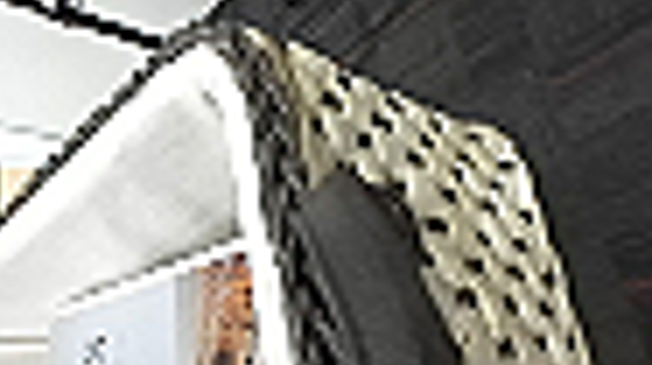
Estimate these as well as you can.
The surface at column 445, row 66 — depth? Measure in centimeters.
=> 110.3 cm
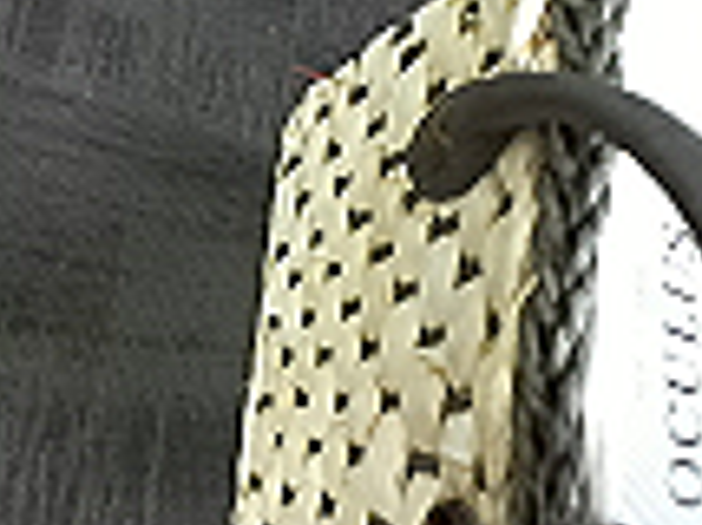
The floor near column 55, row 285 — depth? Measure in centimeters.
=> 57.6 cm
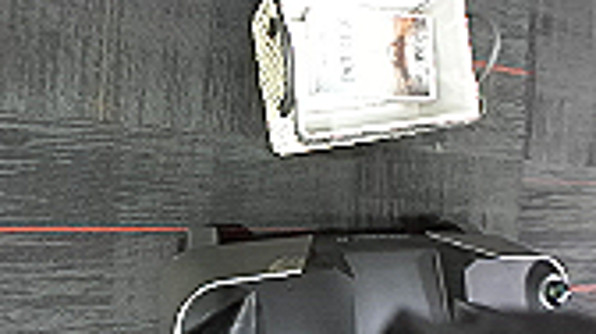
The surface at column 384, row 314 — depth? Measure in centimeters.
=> 48.7 cm
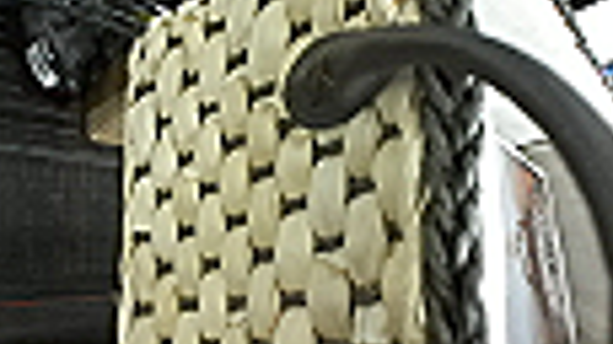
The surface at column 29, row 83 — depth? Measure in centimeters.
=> 104.1 cm
